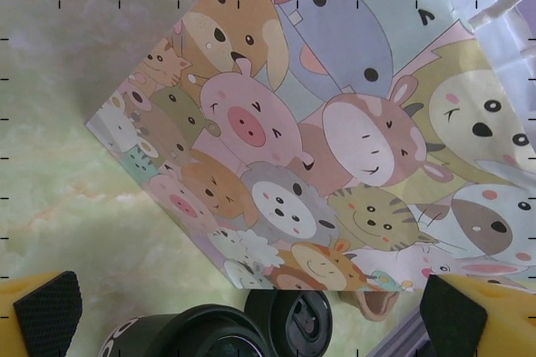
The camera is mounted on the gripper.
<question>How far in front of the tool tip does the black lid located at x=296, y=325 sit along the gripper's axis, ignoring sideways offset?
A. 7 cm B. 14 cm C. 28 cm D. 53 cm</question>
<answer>B. 14 cm</answer>
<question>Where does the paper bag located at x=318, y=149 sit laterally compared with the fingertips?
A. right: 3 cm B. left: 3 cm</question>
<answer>A. right: 3 cm</answer>
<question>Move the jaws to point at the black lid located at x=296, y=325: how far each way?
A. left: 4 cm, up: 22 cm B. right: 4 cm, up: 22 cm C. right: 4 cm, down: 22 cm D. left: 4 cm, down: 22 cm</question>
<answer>C. right: 4 cm, down: 22 cm</answer>
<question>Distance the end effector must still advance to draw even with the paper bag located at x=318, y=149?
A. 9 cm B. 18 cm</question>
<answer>A. 9 cm</answer>
